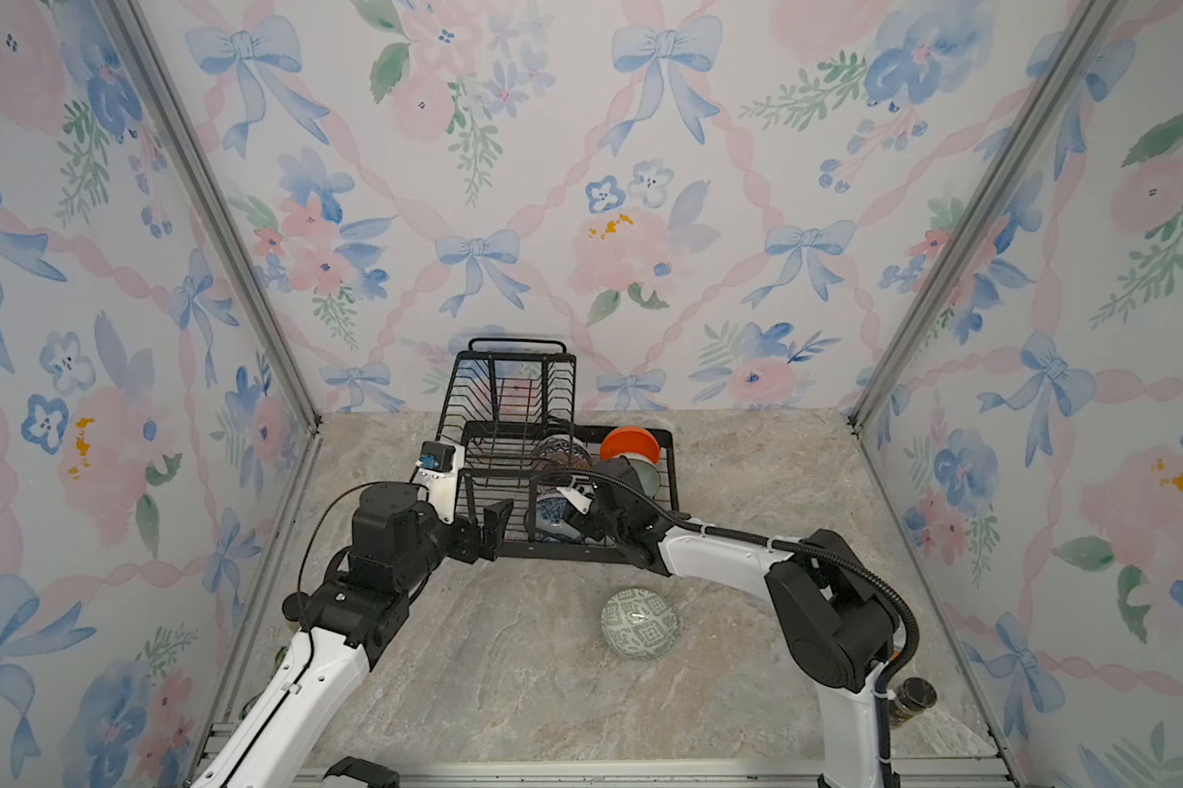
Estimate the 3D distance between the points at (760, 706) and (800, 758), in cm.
8.2
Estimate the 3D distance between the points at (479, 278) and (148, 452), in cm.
57.7
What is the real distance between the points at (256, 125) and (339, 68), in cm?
15.3
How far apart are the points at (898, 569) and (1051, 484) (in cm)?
27.9
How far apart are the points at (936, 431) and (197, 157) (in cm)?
128.0
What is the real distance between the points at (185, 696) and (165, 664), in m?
0.089
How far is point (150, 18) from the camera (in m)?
0.729
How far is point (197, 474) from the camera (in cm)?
87.6
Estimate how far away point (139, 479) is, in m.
0.749
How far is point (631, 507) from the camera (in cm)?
76.5
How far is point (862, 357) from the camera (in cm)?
115.3
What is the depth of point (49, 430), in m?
0.600
